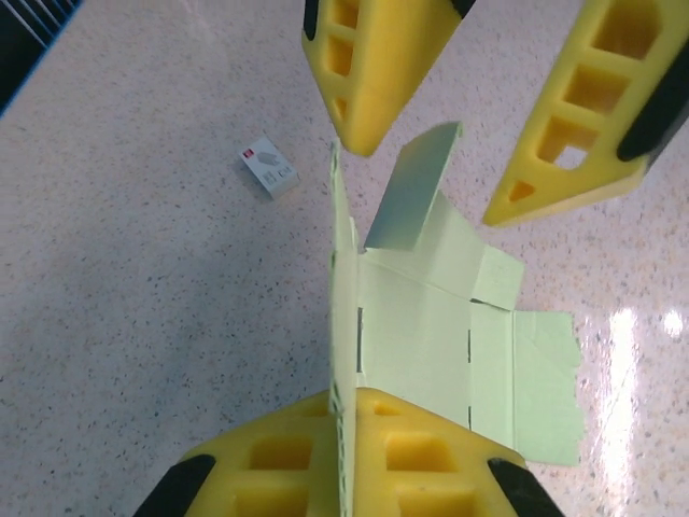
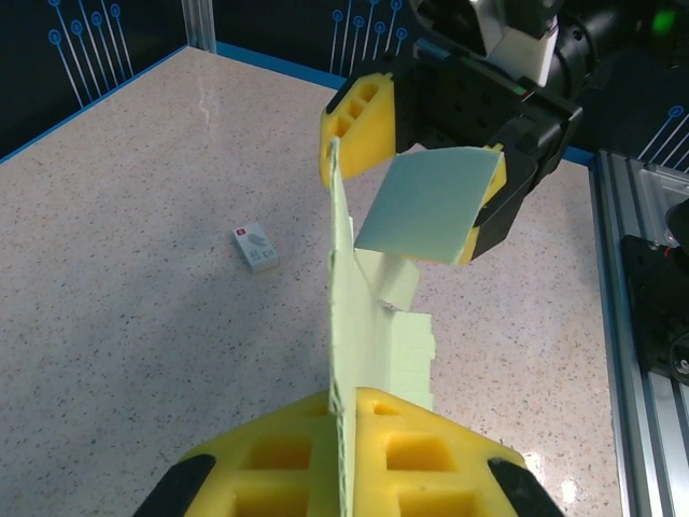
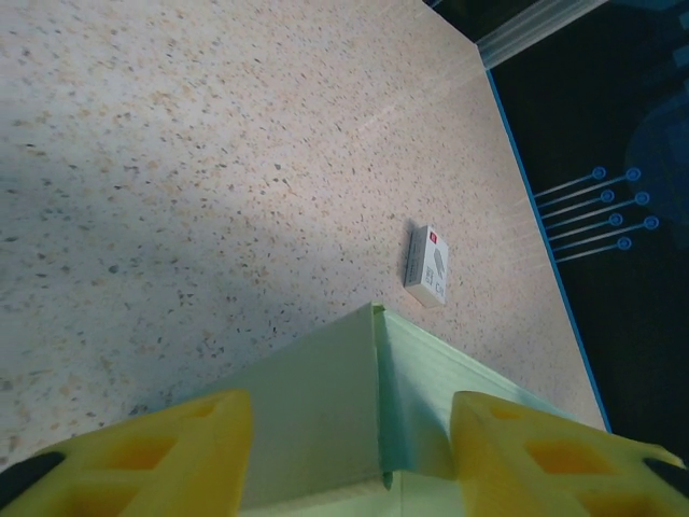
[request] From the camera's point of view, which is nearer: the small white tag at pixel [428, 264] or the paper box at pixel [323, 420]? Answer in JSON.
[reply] {"estimate": "paper box"}
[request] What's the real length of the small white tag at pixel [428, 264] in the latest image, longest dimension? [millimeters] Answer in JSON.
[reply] {"estimate_mm": 60}
